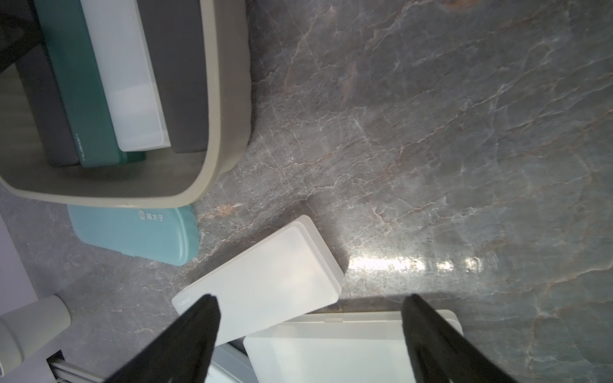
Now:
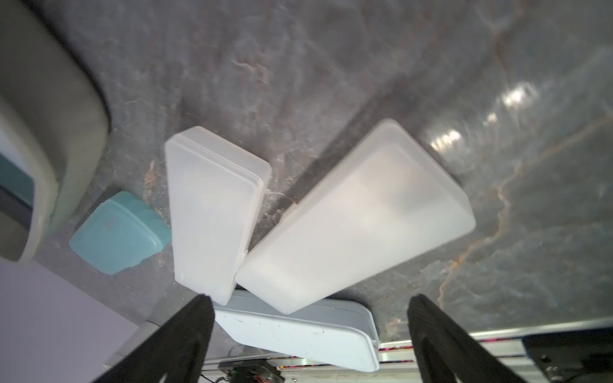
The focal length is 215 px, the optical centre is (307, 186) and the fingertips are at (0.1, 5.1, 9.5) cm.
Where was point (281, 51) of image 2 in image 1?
[410, 229]
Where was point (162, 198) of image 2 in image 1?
[220, 228]
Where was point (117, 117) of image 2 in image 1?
[243, 163]
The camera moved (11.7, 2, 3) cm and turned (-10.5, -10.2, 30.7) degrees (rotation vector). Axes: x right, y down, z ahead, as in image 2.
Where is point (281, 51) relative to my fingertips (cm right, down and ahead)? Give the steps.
In image 1: (410, 229)
Lens distortion: small
Without the rotation = (410, 229) rotated by (10.5, 10.2, -30.7) degrees = (459, 117)
Disparity in x = 459 − 281 = 178 px
Pixels from centre = 459 − 307 = 152 px
Depth = (focal length × move right − pixels from centre × move ahead) ÷ disparity = (215 × 11.7 − 152 × 3) ÷ 178 = (2515.5 − 456) ÷ 178 = 2059.5 ÷ 178 = 11.6 cm
Right of the camera ≈ -1.4 cm
Down from the camera ≈ -6.8 cm
From the fingertips = (right, down, depth) − fingertips = (-1.4, -6.8, 11.6) − (0.1, 5.1, 9.5) = (-1.5, -11.9, 2.1) cm
Would closing now pinch that exact spot? no
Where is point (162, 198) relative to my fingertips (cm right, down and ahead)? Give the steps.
In image 1: (220, 228)
Lens distortion: small
Without the rotation = (220, 228) rotated by (10.5, 10.2, -30.7) degrees = (283, 215)
Disparity in x = 283 − 162 = 121 px
Pixels from centre = 283 − 307 = -24 px
Depth = (focal length × move right − pixels from centre × move ahead) ÷ disparity = (215 × 11.7 − (-24) × 3) ÷ 121 = (2515.5 − (-72)) ÷ 121 = 2587.5 ÷ 121 = 21.4 cm
Right of the camera ≈ -14.5 cm
Down from the camera ≈ 1.0 cm
From the fingertips = (right, down, depth) − fingertips = (-14.5, 1.0, 21.4) − (0.1, 5.1, 9.5) = (-14.6, -4.1, 11.9) cm
Would closing now pinch that exact spot? no
